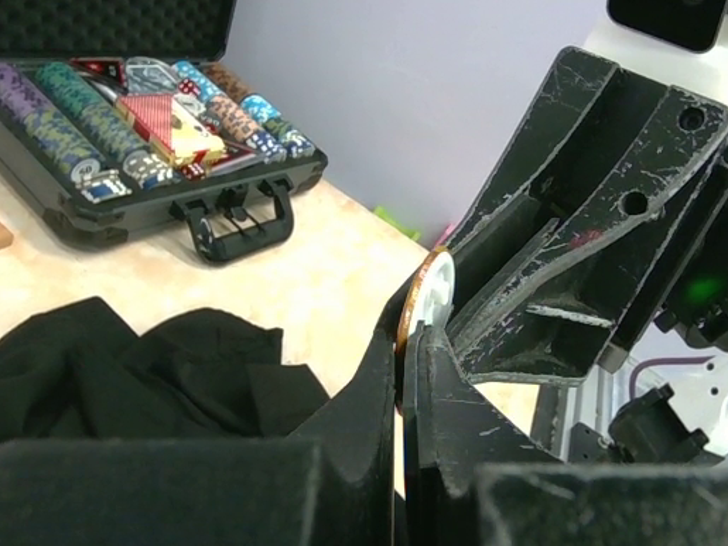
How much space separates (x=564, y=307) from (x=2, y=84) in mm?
568

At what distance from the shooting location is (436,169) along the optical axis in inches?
31.86

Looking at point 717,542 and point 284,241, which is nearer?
point 717,542

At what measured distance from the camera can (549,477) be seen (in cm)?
3.3

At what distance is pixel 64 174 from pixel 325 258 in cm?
28.0

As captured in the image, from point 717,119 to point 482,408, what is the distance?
0.443 feet

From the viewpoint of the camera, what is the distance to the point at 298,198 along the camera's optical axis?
0.77 metres

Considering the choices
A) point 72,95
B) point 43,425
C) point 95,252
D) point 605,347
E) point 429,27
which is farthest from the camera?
point 429,27

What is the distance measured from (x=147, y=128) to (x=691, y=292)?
1.660ft

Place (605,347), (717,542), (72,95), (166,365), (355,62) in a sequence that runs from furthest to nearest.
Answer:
(355,62) → (72,95) → (166,365) → (605,347) → (717,542)

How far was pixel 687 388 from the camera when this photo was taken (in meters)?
0.50

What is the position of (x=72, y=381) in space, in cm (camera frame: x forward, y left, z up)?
(40.5, 18.5, -6.9)

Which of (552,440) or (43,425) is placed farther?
(552,440)

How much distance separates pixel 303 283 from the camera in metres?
0.65

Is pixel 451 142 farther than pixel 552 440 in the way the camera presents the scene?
Yes

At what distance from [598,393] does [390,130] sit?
0.43 metres

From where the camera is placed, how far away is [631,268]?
0.19m

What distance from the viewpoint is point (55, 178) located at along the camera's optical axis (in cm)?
52.5

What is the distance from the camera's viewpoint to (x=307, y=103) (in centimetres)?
83.2

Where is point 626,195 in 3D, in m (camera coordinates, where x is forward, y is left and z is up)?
(0.177, -0.079, 0.023)

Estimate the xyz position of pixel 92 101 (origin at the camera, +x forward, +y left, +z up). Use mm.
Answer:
(595, 256, 163)

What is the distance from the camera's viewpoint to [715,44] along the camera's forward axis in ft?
0.64

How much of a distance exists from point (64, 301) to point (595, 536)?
53.6 centimetres
